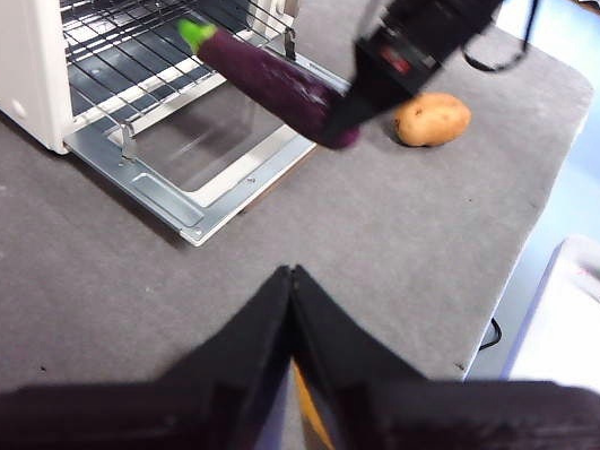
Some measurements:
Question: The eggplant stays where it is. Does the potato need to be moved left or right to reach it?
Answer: Left

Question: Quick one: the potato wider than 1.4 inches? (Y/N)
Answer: Y

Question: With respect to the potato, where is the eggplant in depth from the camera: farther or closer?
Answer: Closer

